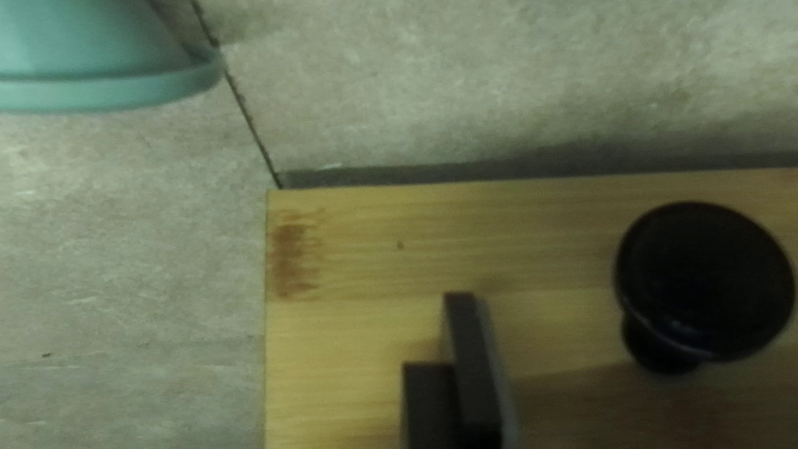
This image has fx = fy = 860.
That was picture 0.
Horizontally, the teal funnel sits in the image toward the left.
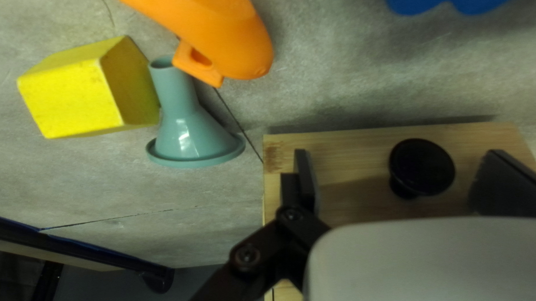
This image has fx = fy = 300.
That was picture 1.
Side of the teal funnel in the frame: left.
